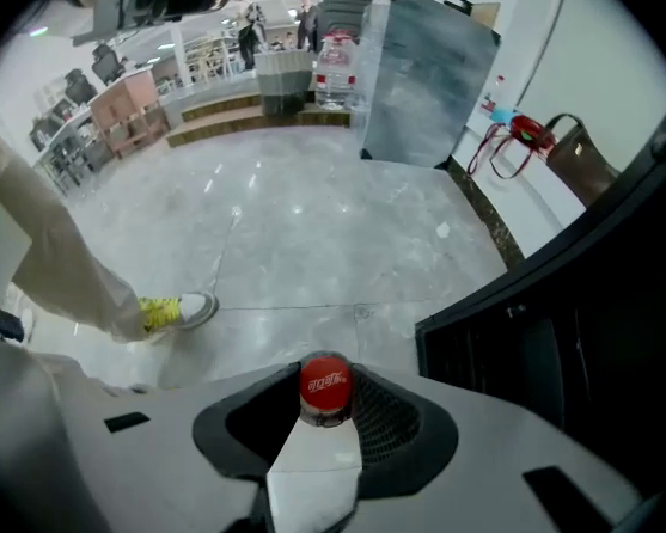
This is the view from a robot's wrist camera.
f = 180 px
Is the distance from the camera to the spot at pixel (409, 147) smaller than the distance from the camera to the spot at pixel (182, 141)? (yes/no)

Yes

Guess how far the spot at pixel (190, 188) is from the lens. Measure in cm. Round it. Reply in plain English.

The distance from the camera to the spot at pixel (190, 188) is 70 centimetres.

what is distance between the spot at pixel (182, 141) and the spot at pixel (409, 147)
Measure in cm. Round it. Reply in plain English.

The real-world distance between the spot at pixel (182, 141) and the spot at pixel (409, 147) is approximately 158 centimetres.

